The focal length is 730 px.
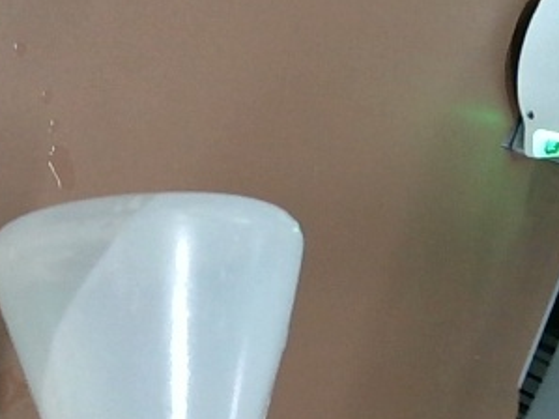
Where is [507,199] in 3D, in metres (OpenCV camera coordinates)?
(0.208, -0.008, 0.688)

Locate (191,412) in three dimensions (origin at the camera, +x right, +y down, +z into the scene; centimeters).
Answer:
(-1.6, 3.7, 12.7)

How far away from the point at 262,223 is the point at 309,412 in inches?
19.04

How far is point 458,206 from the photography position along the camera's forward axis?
643 millimetres

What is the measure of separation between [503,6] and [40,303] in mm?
541

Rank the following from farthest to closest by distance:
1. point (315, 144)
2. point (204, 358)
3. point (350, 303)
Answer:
1. point (350, 303)
2. point (315, 144)
3. point (204, 358)

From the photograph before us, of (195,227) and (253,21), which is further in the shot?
(253,21)

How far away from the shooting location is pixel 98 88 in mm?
384

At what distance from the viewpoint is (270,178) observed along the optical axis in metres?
0.487

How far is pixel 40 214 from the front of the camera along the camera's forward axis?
0.137 m

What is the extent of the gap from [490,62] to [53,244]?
534 mm

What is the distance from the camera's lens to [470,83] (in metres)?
0.597

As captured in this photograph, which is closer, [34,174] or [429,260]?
[34,174]

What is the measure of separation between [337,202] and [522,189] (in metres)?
0.246

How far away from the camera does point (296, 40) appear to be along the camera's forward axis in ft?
1.530

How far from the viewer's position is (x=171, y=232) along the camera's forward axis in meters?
0.130

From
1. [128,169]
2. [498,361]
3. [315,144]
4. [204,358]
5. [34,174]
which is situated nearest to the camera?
[204,358]

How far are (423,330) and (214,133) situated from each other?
0.321 m

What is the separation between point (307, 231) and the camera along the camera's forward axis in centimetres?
52.6

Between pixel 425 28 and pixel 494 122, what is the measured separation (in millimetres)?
134

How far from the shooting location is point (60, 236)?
131mm

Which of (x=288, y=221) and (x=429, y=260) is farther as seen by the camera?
(x=429, y=260)

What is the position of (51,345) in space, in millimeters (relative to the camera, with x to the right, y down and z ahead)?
(-42, 25, 130)
